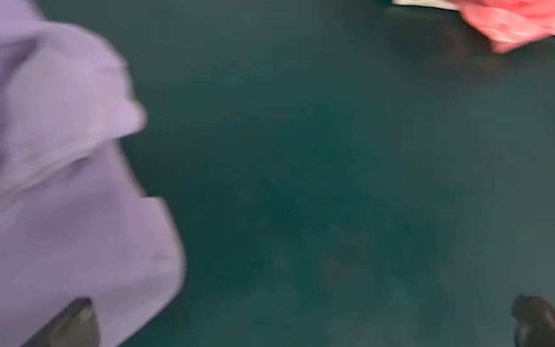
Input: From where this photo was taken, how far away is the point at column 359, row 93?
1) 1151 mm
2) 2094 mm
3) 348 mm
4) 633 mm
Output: 3
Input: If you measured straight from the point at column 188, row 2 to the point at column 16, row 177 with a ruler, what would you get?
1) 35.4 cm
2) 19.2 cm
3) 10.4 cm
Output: 2
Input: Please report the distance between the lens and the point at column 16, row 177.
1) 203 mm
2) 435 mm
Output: 1
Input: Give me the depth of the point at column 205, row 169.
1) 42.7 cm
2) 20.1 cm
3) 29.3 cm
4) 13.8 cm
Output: 3
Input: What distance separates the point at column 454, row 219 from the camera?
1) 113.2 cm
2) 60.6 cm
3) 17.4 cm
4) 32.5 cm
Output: 4
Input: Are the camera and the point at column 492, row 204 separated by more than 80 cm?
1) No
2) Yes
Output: 1
